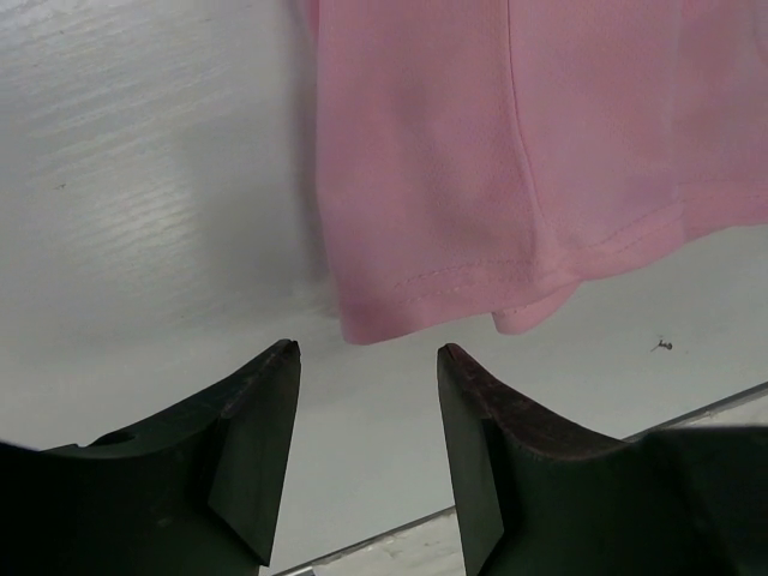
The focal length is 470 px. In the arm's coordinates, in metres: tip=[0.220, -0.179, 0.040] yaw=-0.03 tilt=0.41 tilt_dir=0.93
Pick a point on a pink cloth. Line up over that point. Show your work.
Pink cloth: pixel (519, 150)
Where the gripper would land: (358, 315)
Offset right in the image: about 0.055 m
Offset up in the image: about 0.053 m
Image right, in the arm's axes = (cos(yaw), sin(yaw)) = (cos(-0.03), sin(-0.03)) = (1.000, -0.030)
Image up, in the arm's axes = (-sin(yaw), cos(yaw)) = (0.030, 1.000)
Move = offset right * image right + offset up * image up = 0.055 * (1.000, -0.030) + 0.053 * (0.030, 1.000) = (0.057, 0.051) m
Goal = tip + move = (0.220, -0.179) + (0.057, 0.051) = (0.277, -0.128) m
Distance to move = sqrt(0.057^2 + 0.051^2) = 0.076 m
Lined up before moving (within 0.02 m)? 0.076 >= 0.02, so no
